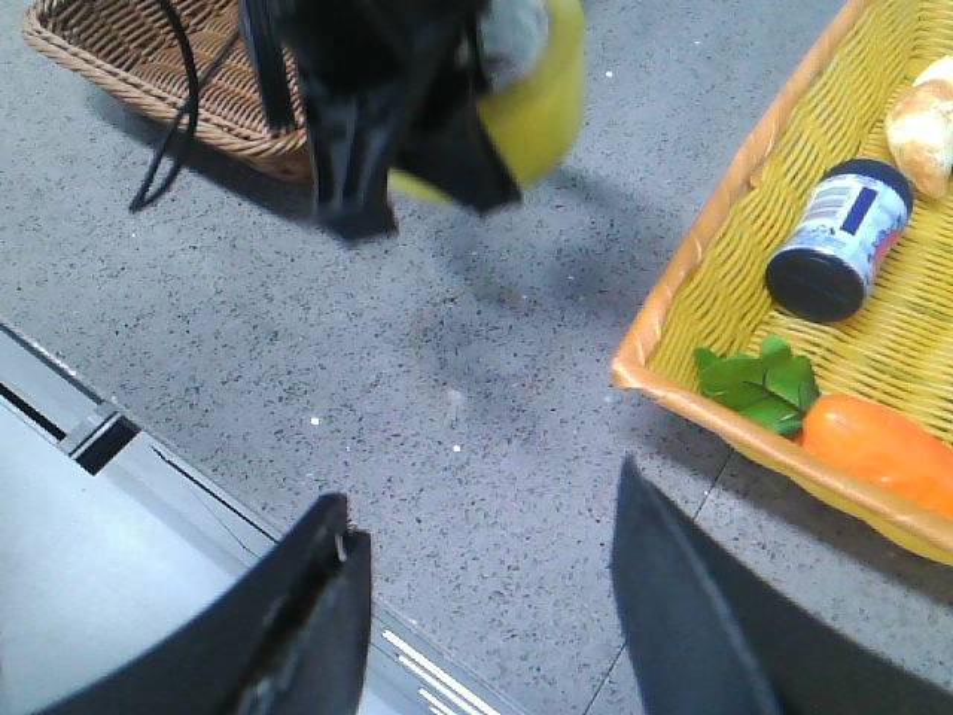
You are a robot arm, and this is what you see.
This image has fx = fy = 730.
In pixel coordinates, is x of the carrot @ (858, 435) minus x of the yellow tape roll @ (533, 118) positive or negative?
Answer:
positive
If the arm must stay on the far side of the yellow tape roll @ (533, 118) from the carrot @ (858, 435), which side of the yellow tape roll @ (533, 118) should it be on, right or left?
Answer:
left
